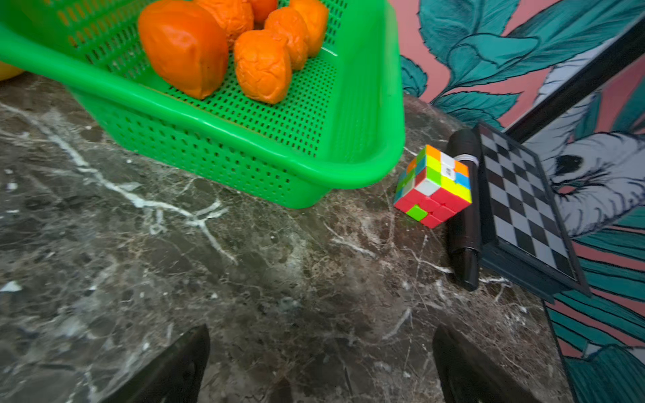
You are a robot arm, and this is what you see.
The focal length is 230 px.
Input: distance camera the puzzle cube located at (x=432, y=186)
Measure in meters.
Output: 0.234
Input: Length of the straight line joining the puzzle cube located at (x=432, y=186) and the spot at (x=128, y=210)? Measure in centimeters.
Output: 27.3
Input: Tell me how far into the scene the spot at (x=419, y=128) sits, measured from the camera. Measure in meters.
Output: 0.389
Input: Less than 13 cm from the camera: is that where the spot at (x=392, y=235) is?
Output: No
